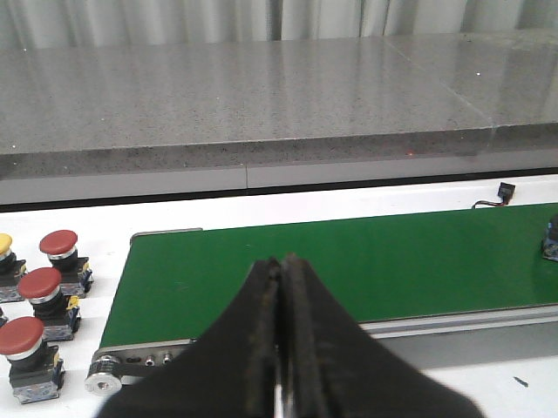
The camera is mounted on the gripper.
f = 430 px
**Question:** The yellow cap near (x=4, y=245) — depth?
[1] 259 millimetres
[2] 816 millimetres
[3] 146 millimetres
[4] 459 millimetres
**Answer:** 4

**Question:** What's the depth to point (x=61, y=32)?
[1] 2723 millimetres
[2] 1129 millimetres
[3] 1753 millimetres
**Answer:** 2

**Question:** Distance of point (x=486, y=273) from the lens?
[1] 760 millimetres
[2] 1404 millimetres
[3] 412 millimetres
[4] 2592 millimetres
**Answer:** 3

